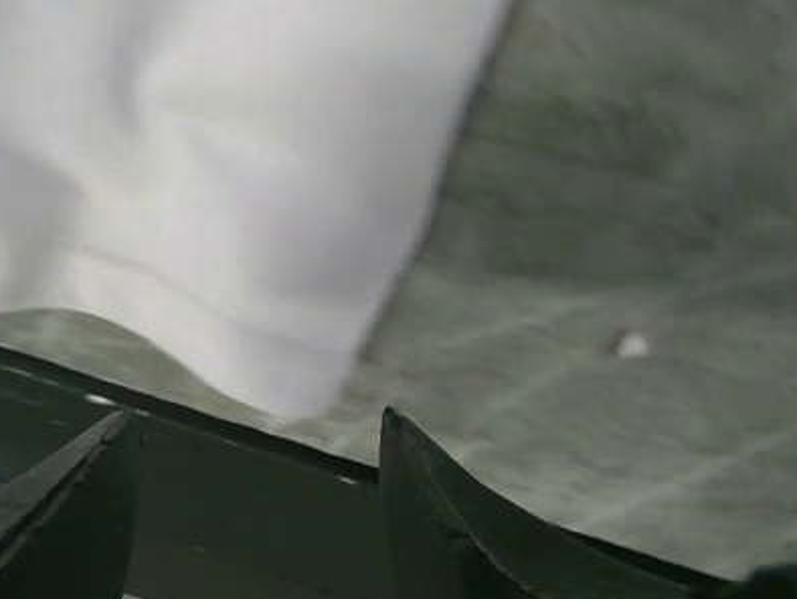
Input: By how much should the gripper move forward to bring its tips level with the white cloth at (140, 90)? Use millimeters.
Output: Around 65 millimeters forward.
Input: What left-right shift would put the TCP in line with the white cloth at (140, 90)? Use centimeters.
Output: Just about 2.6 centimeters to the left.
